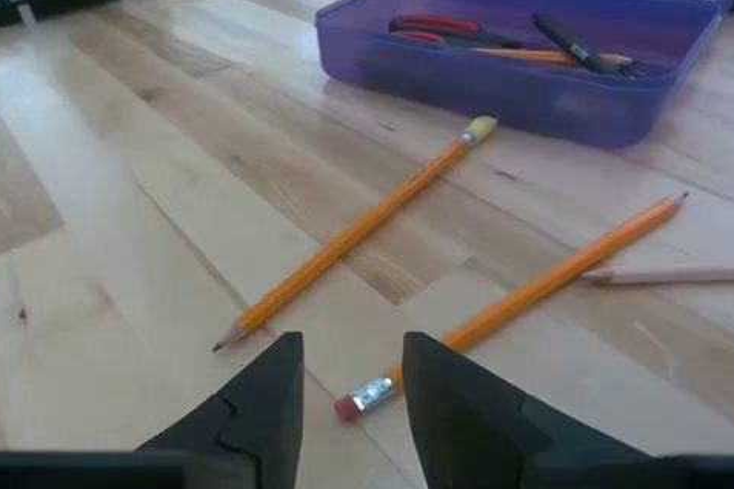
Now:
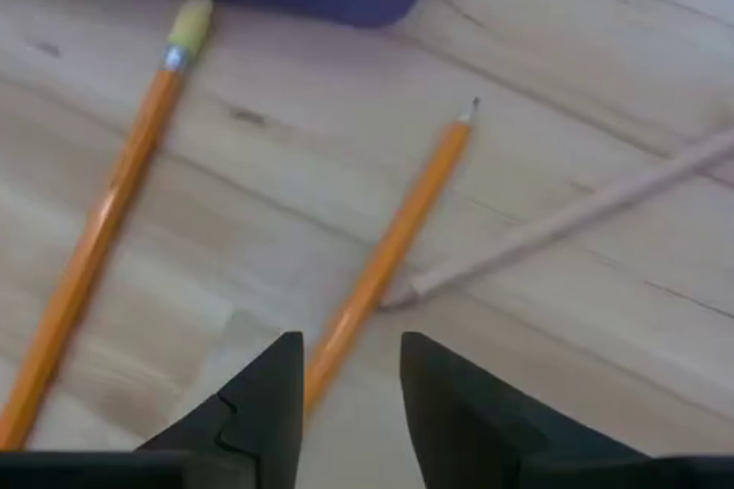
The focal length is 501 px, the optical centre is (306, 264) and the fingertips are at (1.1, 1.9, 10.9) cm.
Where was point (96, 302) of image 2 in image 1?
[380, 232]
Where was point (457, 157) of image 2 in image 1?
[664, 219]
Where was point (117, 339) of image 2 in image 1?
[388, 252]
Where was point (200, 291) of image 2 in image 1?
[449, 243]
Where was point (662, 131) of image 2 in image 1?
out of view
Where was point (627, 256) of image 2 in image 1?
out of view
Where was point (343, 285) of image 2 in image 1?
[551, 262]
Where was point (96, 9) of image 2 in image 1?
[423, 118]
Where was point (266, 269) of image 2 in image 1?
[497, 244]
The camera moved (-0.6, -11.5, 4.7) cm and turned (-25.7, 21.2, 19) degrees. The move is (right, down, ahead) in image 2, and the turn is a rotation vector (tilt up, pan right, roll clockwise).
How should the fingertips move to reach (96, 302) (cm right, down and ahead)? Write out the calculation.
Match in image 1: (380, 232)
Lens distortion: small
Without the rotation = (380, 232) rotated by (25.7, -21.2, -19) degrees = (129, -13)
Parallax in y = -13 - 302 = -315 px
Pixels from centre = -13 - 264 = -277 px
Depth = (focal length * move down - pixels from centre * move ahead) / parallax = (501 * (-11.5) - (-277) * 4.7) / (-315) = (-5761.5 - (-1301.9)) / (-315) = -4459.6 / (-315) = 14.2 cm
Right of the camera = (x - centre x) * depth / focal length = (96 - 306) * 14.2 / 501 = -6.0 cm
Down from the camera = (y - centre y) * depth / focal length = (302 - 264) * 14.2 / 501 = 1.1 cm
From the fingertips = (right, down, depth) - fingertips = (-6.0, 1.1, 14.2) - (1.1, 1.9, 10.9) = (-7.1, -0.8, 3.3) cm
Between the fingers? no
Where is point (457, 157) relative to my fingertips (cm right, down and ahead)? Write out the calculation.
Match in image 1: (664, 219)
Lens distortion: small
Without the rotation = (664, 219) rotated by (25.7, -21.2, -19) degrees = (405, -96)
Parallax in y = -96 - 157 = -253 px
Pixels from centre = -96 - 264 = -360 px
Depth = (focal length * move down - pixels from centre * move ahead) / parallax = (501 * (-11.5) - (-360) * 4.7) / (-253) = (-5761.5 - (-1692)) / (-253) = -4069.5 / (-253) = 16.1 cm
Right of the camera = (x - centre x) * depth / focal length = (457 - 306) * 16.1 / 501 = 4.9 cm
Down from the camera = (y - centre y) * depth / focal length = (157 - 264) * 16.1 / 501 = -3.4 cm
From the fingertips = (right, down, depth) - fingertips = (4.9, -3.4, 16.1) - (1.1, 1.9, 10.9) = (3.8, -5.3, 5.2) cm
Between the fingers? no
